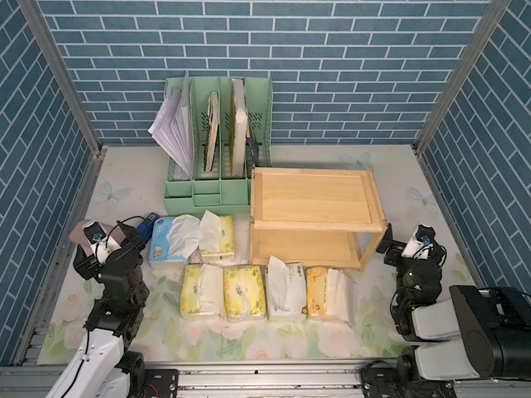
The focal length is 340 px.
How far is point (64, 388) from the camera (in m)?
0.48
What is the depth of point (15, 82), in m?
0.84
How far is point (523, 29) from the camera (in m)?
0.82
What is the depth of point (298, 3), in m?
0.89
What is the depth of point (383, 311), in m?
0.87
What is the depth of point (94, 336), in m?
0.57
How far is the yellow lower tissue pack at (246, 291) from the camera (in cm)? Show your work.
True size: about 10.3 cm
Edges: (225, 291), (266, 291)
Size in pixels = 266 - 225 = 41 px
Distance from the camera = focal length * true size / size in pixels = 340 * 10.3 / 41 = 85.4 cm
